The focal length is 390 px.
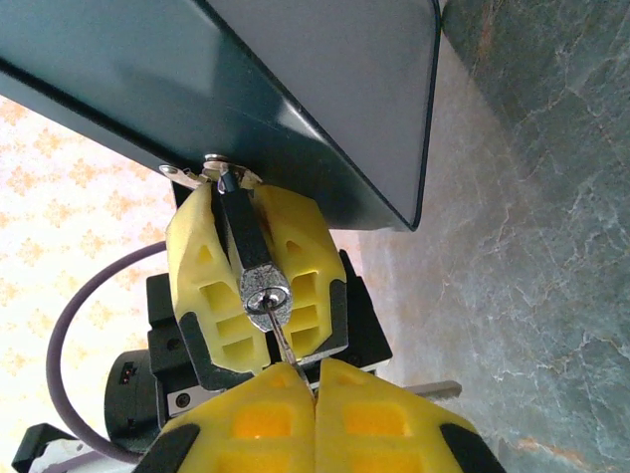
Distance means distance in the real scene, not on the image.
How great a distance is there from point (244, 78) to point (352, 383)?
6.6cm

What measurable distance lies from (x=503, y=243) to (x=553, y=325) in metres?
0.043

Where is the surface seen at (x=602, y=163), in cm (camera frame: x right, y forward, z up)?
(8.1, 10.8, 2.0)

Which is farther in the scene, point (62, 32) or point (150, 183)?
point (150, 183)

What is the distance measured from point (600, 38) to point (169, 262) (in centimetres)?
13.7

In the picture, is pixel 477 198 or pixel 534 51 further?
pixel 477 198

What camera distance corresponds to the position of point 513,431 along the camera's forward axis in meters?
0.186

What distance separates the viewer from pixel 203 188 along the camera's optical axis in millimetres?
111

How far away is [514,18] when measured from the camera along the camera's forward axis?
0.457ft

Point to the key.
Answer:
[281,338]

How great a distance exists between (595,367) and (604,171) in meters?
0.063

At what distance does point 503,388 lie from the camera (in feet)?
0.626

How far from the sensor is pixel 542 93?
0.425 ft

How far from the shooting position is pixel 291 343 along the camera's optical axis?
13.4cm

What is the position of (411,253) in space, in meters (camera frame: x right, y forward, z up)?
(0.084, 0.338, -0.015)

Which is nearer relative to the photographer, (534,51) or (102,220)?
(534,51)

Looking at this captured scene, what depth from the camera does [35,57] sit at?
0.256ft

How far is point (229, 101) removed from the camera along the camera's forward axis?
0.086 metres
